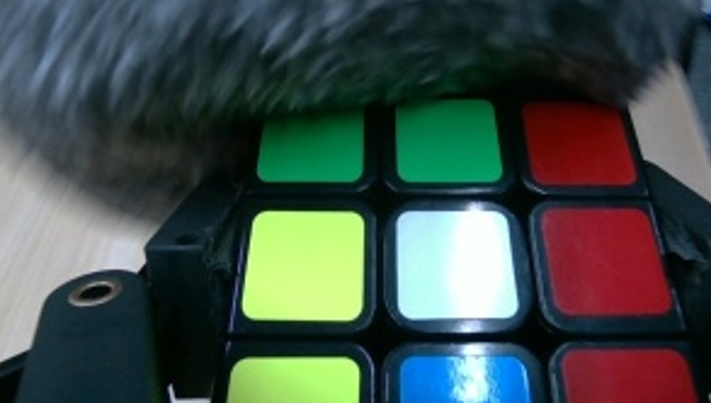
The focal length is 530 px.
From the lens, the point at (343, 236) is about 3.1 inches away.
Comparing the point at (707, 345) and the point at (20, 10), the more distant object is the point at (20, 10).
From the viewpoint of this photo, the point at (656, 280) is 2.8 inches away.
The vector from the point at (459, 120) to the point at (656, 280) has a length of 1.5 inches.
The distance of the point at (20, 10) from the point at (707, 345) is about 4.8 inches.
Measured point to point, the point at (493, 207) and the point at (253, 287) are 1.5 inches apart.
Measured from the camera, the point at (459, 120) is 3.5 inches away.
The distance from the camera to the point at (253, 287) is 3.0 inches.
